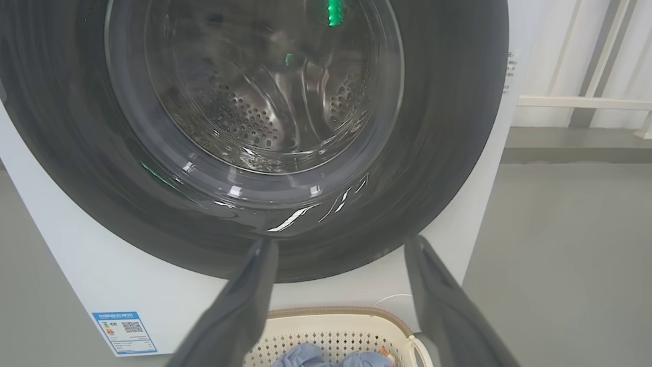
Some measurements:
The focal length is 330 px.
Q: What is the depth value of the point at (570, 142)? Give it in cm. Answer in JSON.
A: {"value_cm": 134.2}
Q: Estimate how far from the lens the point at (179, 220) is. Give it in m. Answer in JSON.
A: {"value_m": 0.399}
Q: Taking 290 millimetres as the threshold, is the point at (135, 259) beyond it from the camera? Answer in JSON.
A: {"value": true}
